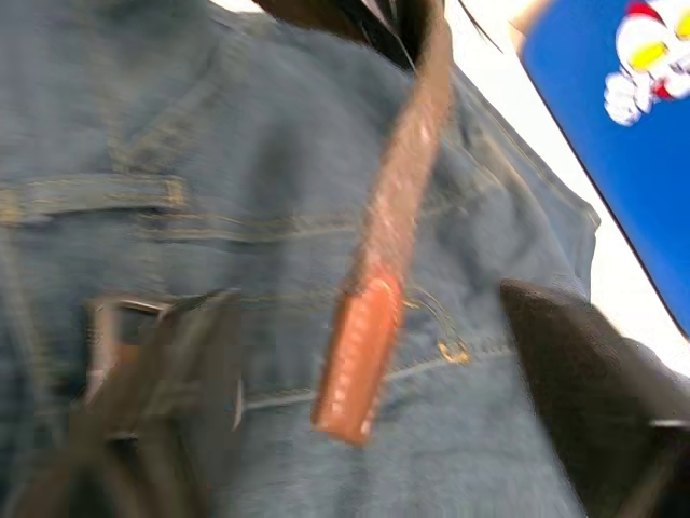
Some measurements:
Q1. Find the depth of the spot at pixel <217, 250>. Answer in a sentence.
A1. It's roughly 17.5 centimetres from the lens.

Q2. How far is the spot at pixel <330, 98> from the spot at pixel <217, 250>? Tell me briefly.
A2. Estimated: 12.2 centimetres.

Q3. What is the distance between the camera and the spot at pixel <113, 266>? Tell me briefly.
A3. About 15.1 centimetres from the camera.

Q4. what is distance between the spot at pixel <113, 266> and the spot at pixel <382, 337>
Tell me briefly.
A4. Around 11.5 centimetres.

